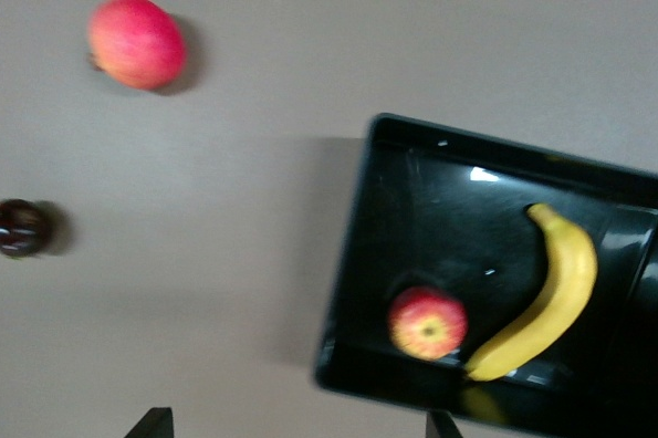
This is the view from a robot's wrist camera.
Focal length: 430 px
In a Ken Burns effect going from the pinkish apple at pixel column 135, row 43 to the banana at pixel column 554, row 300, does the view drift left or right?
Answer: right
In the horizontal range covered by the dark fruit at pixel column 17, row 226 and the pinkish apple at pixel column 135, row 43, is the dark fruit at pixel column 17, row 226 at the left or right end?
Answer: left
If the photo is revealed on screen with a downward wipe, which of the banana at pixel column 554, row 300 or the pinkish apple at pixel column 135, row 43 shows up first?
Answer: the pinkish apple
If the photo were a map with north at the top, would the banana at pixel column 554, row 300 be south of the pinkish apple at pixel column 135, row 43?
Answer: yes
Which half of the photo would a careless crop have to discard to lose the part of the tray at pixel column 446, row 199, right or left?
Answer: right
